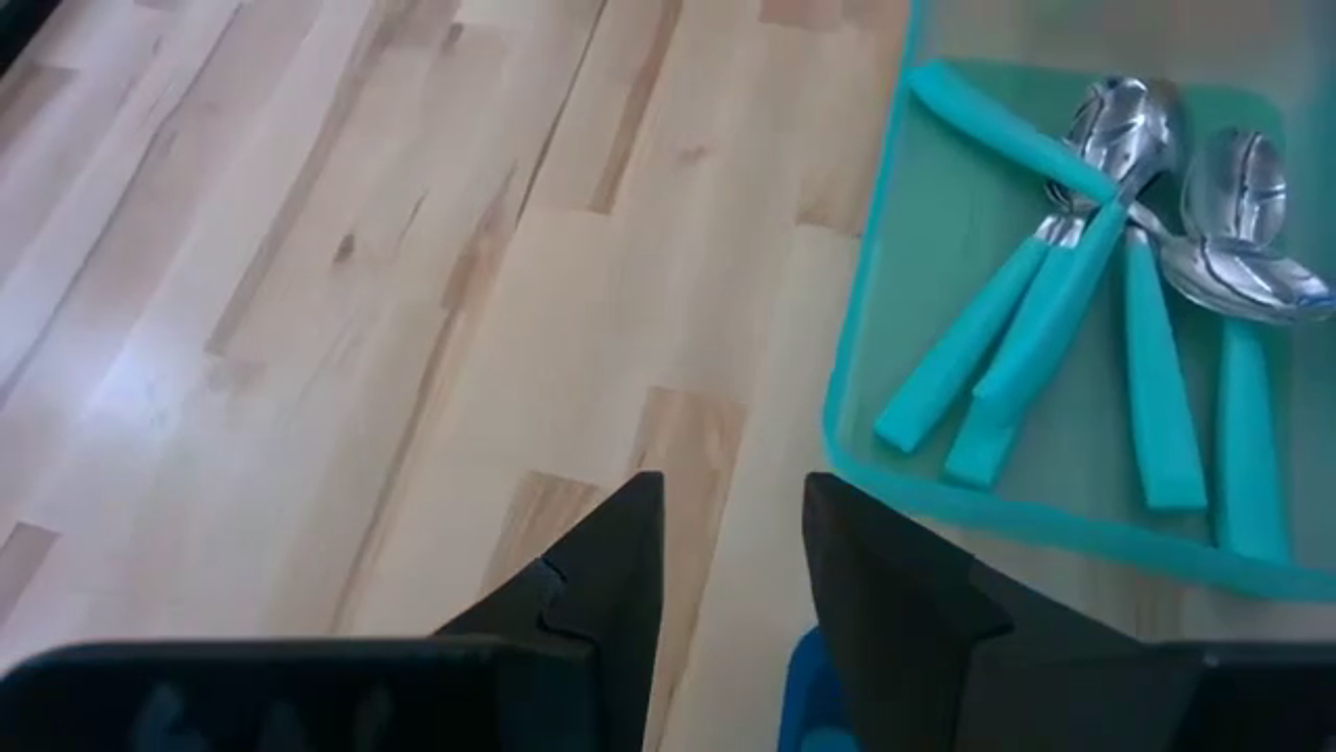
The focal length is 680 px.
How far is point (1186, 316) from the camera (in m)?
0.273
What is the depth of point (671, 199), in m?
0.328
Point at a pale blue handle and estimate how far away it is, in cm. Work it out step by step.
Position in the image: (957, 103)
Edge pixels: (915, 71), (1104, 202)
Size in pixels = √((1104 - 915)² + (202 - 71)²) = 230 px
Real size ≈ 10.5 cm
Depth = focal length × real size / size in pixels = 680 × 10.5 / 230 = 31.0 cm
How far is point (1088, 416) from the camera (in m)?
0.264
